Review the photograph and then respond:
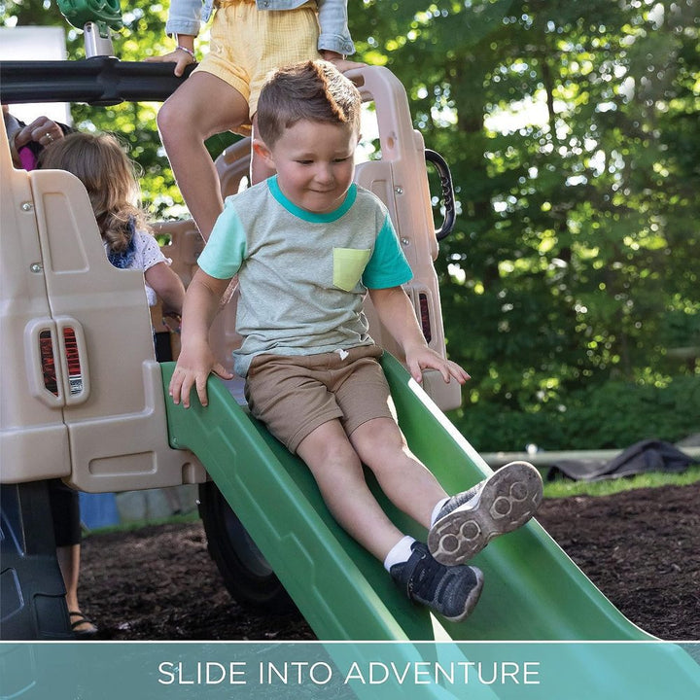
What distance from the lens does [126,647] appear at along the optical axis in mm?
3646

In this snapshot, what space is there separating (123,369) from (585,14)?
7.78 meters

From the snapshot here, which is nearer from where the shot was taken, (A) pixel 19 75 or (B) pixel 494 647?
(B) pixel 494 647

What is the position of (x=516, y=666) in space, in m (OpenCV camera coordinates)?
(0.34, 0.65, 2.29)

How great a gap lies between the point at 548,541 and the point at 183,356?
94 cm

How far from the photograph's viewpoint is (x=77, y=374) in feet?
8.82

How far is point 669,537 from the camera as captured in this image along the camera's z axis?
4.52 meters

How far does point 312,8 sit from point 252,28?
23cm

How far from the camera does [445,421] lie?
107 inches

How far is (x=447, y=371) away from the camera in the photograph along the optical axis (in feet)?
8.51

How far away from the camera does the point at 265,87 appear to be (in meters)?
2.60

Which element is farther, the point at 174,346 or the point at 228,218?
the point at 174,346

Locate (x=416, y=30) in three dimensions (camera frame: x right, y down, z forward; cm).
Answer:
(57, -275, 953)

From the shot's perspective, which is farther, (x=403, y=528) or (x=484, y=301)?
(x=484, y=301)

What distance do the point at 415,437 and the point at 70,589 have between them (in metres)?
1.50

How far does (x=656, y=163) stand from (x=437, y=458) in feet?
24.4

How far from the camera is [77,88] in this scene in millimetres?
3342

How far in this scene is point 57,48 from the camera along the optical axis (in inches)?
263

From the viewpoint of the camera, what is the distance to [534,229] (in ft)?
31.6

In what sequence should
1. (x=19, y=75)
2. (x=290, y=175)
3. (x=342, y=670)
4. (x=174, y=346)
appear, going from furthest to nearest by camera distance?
(x=174, y=346) > (x=19, y=75) > (x=290, y=175) > (x=342, y=670)

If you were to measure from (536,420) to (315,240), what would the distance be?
6746 millimetres

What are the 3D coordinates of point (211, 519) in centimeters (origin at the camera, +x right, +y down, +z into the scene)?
(-53, 64, 420)

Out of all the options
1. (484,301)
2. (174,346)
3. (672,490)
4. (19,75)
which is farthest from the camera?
(484,301)
